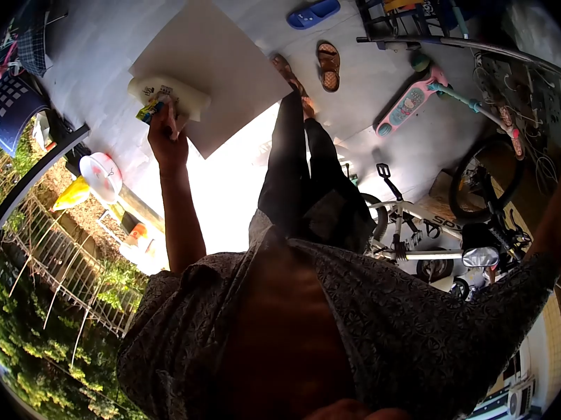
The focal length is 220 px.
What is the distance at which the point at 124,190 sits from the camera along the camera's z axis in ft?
6.436

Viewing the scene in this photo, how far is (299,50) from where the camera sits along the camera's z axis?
91.3 centimetres

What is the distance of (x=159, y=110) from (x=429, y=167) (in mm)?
1535

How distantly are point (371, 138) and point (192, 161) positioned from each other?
1.325m

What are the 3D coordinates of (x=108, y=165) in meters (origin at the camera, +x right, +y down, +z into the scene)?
(-1.710, -0.442, 1.611)

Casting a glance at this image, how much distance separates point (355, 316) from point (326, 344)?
4.3 centimetres

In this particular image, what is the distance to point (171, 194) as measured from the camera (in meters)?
0.390

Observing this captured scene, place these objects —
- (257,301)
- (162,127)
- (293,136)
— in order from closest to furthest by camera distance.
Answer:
(257,301) < (162,127) < (293,136)

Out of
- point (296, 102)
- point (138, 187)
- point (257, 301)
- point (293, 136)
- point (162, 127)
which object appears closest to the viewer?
point (257, 301)

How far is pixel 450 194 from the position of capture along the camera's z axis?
117.5cm

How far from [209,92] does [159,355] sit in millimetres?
426

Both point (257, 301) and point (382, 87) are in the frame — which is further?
point (382, 87)

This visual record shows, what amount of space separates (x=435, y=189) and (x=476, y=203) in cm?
41.5

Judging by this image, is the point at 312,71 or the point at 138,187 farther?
the point at 138,187

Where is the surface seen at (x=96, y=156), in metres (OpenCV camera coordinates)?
(-1.953, -0.567, 1.616)

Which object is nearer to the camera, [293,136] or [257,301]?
[257,301]

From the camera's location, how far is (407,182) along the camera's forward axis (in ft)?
4.182

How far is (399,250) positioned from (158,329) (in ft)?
3.188

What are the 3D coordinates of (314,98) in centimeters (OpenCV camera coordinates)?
(19.1, -62.4, 108.3)

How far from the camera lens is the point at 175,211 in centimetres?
39.2

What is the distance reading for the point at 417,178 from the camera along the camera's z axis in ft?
4.123

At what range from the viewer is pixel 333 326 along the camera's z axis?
0.588ft

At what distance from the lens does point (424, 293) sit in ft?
0.645
